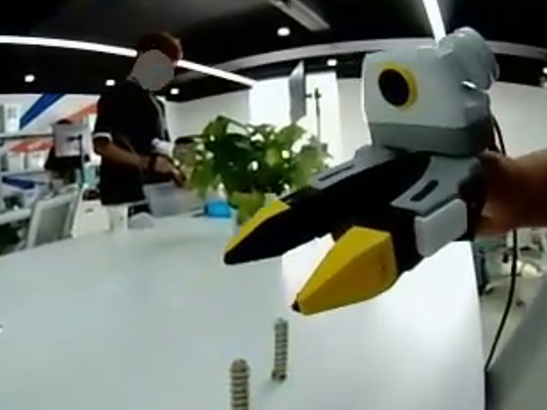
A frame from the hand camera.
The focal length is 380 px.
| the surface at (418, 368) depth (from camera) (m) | 0.33 |
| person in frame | yes |
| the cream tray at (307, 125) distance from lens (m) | can't see any cream tray |
